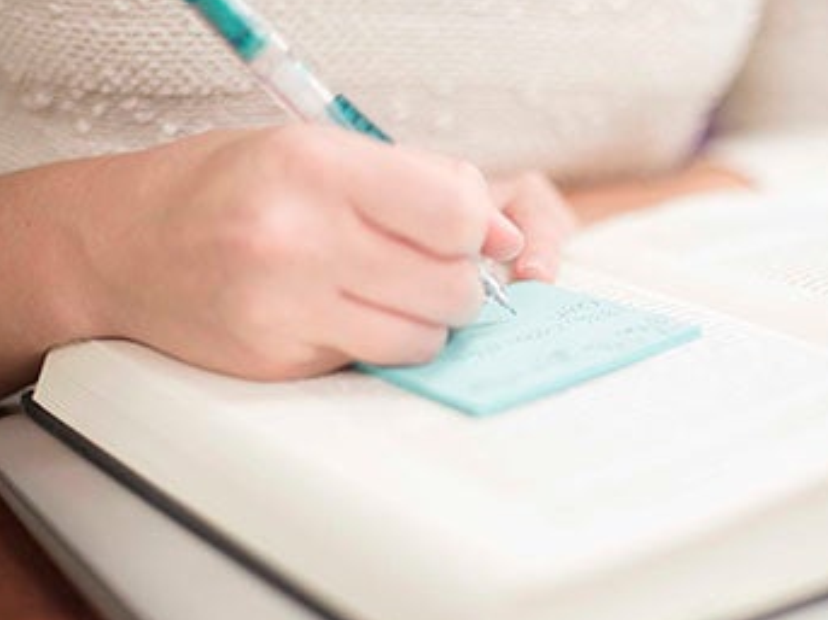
distance from camera to the blue sticky note seen at (537,351)?
(A) 31.1 cm
(B) 59.9 cm
=> (B) 59.9 cm
Between the book page seen at (597,445) and the teal pen seen at (254,39), which is nearer the lens?
(A) the teal pen
(B) the book page
=> (B) the book page
